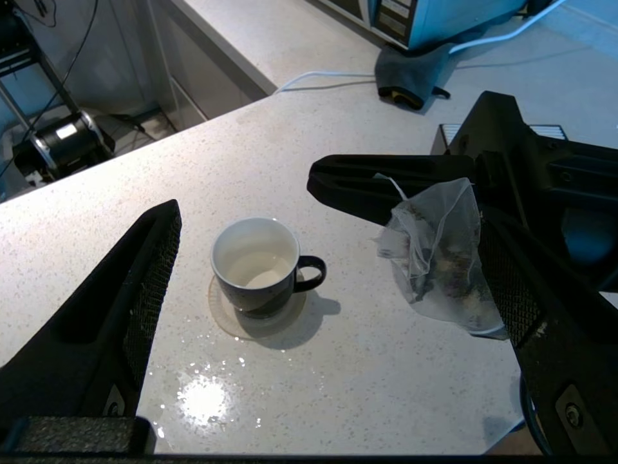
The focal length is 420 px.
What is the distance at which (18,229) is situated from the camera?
0.547 m

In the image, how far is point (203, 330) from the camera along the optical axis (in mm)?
476

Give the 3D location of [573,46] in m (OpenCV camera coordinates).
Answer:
(0.558, -0.392, 0.897)

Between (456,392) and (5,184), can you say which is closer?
(456,392)

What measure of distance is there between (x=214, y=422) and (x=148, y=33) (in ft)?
4.419

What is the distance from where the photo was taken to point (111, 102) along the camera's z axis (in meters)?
1.668

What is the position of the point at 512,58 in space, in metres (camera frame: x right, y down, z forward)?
(0.413, -0.352, 0.859)

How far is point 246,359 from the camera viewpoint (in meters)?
0.457

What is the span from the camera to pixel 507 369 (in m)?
0.464

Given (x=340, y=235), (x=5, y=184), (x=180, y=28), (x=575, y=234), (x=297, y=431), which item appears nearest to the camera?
(x=575, y=234)

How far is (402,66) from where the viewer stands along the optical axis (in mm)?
764

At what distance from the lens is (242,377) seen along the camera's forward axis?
0.445 meters

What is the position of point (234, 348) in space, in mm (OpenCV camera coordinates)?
(-84, 131, 464)

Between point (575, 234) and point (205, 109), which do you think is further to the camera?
point (205, 109)

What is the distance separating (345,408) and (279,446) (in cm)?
7.7

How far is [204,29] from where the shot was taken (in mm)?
934

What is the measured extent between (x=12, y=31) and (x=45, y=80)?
188 mm

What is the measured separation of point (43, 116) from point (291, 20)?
85.0 centimetres

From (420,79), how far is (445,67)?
121mm

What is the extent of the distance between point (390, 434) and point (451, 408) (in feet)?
0.236

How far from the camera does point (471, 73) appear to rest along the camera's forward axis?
819 millimetres

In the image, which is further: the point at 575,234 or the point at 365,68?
the point at 365,68

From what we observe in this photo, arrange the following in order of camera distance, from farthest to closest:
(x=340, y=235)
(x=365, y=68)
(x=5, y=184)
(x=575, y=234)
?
(x=5, y=184), (x=365, y=68), (x=340, y=235), (x=575, y=234)
